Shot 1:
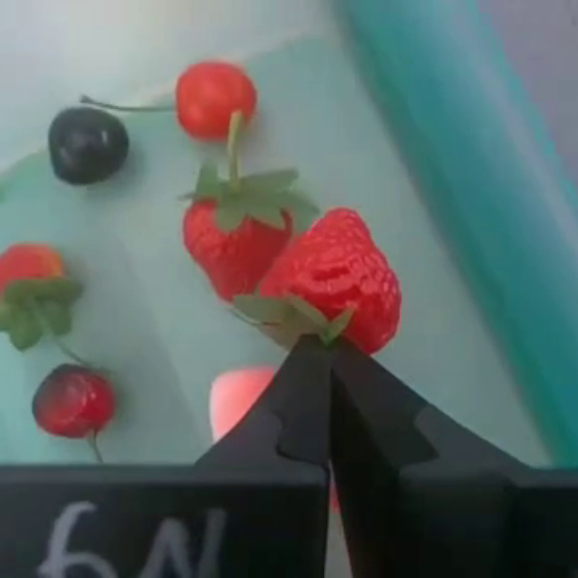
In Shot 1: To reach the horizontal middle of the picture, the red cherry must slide right.
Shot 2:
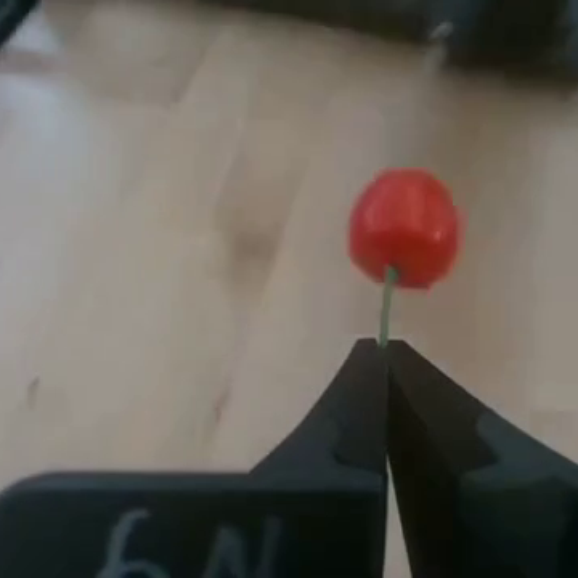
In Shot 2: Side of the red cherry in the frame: right.
